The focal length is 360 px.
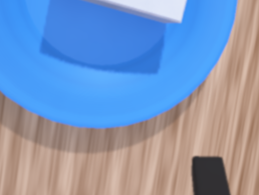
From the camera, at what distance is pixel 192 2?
0.231m

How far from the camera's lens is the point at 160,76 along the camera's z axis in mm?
234

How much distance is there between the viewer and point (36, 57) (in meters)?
0.219

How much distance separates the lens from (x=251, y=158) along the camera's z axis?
27.4cm

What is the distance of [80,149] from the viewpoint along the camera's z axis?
246 millimetres

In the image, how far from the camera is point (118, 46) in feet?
0.763

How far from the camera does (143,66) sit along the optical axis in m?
0.235
